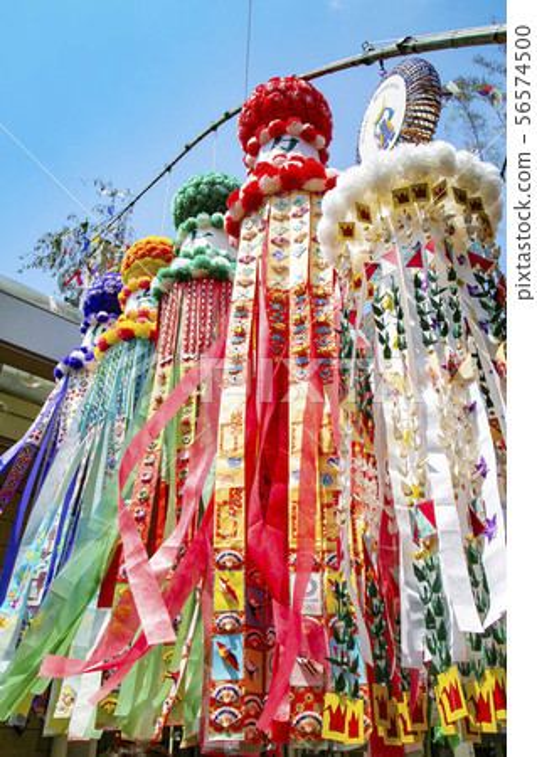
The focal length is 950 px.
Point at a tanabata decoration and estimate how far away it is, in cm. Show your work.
Location: (260, 471)
Edges: (229, 744), (300, 83)
Apparent size = √((300 - 229)² + (744 - 83)²) = 665 px
Real size ≈ 305.9 cm
Distance = focal length · real size / apparent size = 950 · 305.9 / 665 = 437.0 cm
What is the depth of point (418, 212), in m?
4.311
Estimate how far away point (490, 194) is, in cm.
439.0
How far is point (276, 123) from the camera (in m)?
5.423
